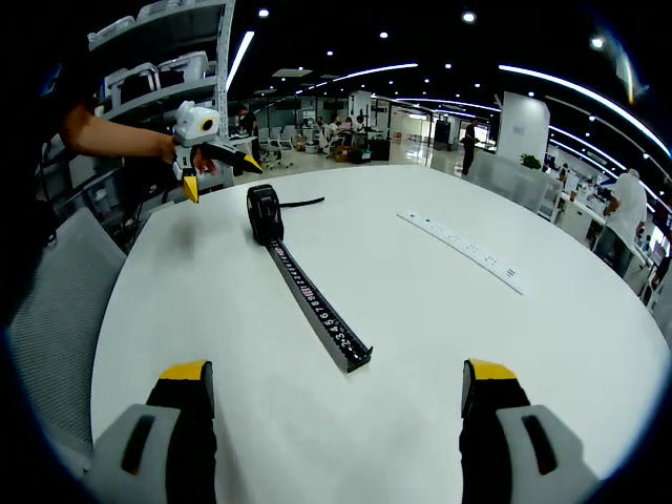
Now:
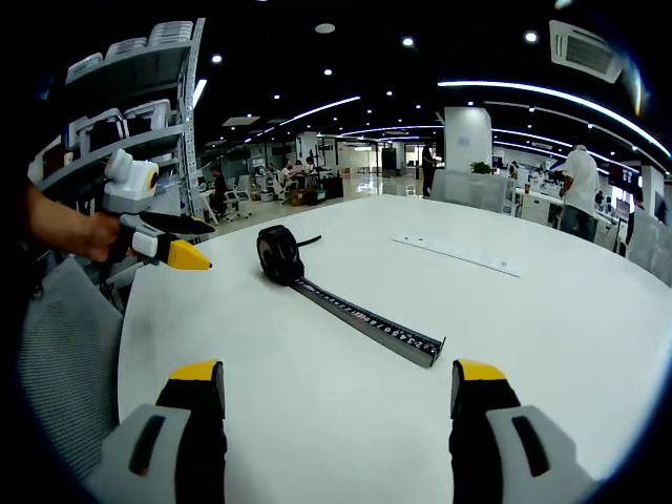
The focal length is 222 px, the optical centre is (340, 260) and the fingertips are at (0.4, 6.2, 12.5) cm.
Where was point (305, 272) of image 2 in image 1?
[284, 234]
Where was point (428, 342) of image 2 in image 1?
[356, 344]
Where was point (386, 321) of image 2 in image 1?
[328, 306]
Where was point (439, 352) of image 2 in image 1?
[364, 360]
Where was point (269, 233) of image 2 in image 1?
[254, 191]
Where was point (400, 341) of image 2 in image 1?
[328, 334]
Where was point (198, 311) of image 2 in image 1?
[183, 258]
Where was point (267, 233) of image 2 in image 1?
[253, 191]
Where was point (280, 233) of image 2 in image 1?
[265, 193]
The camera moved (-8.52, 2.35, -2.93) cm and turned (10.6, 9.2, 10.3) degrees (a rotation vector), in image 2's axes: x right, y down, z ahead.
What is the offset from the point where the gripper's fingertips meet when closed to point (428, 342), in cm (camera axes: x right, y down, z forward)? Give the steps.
Match in image 1: (356, 344)
Lens distortion: too large to triangulate
Depth by eye ~ 19.7 cm
Right of the camera ~ 8.8 cm
Down from the camera ~ 8.1 cm
Offset = (right, down, depth) - fingertips = (8.8, 8.1, 19.7) - (0.4, 6.2, 12.5) = (8.4, 1.9, 7.2) cm
Between the fingers? no
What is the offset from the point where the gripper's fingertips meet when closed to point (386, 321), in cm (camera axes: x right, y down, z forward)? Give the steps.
Match in image 1: (328, 306)
Lens distortion: small
With the camera's turn undone = (328, 306) rotated by (-10.6, -9.2, -10.3) degrees = (303, 357)
Disparity in x = 303 - 386 = -83 px
Pixels from centre = 303 - 340 = -37 px
Depth = (focal length * move right - pixels from centre * move ahead) / disparity = (222 * (-8.52) - (-37) * (-2.93)) / (-83) = (-1891.44 - 108.41) / (-83) = -1999.85 / (-83) = 24.1 cm
Right of the camera ~ 5.3 cm
Down from the camera ~ 7.0 cm
Offset = (right, down, depth) - fingertips = (5.3, 7.0, 24.1) - (0.4, 6.2, 12.5) = (4.9, 0.8, 11.6) cm
Between the fingers? no
